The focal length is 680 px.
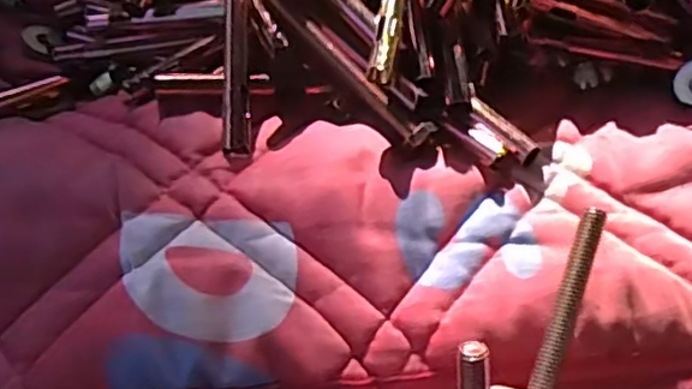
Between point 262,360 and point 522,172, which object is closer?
point 262,360

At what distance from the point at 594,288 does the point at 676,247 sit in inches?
1.68

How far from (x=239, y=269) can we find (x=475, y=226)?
99 millimetres

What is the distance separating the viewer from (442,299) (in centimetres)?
27.4

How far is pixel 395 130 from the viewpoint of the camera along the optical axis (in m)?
0.298

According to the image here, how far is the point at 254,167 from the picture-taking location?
291 mm

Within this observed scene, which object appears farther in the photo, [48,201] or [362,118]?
[362,118]

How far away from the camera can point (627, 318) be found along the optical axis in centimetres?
27.0

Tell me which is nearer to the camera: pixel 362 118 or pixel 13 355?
pixel 13 355

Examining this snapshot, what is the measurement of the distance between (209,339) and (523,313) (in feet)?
0.401

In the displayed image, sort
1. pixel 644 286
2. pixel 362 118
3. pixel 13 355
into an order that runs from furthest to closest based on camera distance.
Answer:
pixel 362 118 → pixel 644 286 → pixel 13 355

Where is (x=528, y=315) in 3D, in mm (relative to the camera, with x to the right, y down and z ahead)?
(72, 48, 269)

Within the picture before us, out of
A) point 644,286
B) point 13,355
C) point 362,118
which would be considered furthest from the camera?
point 362,118

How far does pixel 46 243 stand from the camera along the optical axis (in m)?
0.260

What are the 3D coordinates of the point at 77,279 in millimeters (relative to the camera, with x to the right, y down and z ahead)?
(-103, 32, 257)

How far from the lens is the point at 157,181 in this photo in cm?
28.5

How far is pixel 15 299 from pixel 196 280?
67 mm

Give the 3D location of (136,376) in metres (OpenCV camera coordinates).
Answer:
(-0.077, 0.067, 0.248)

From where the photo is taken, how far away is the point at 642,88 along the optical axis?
13.00 inches

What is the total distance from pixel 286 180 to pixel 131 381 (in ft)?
0.324

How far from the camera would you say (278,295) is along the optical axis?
26.7cm

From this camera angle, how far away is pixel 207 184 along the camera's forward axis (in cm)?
28.6

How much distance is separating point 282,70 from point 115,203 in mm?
100
